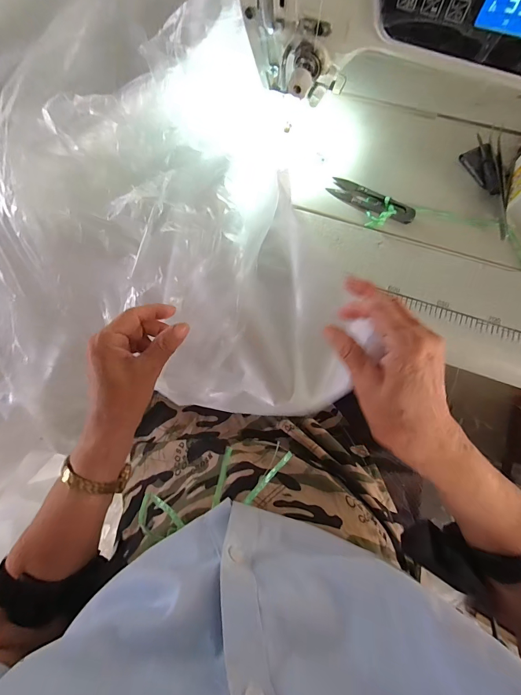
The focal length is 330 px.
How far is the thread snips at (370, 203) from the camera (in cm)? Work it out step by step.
Edge pixels: (327, 187), (410, 223)
Real span ≈ 10.0 cm
Span in pixels = √((410 - 327)² + (223 - 187)²) = 90 px
Depth = focal length × real span / span in pixels = 330 × 10.0 / 90 = 36.7 cm
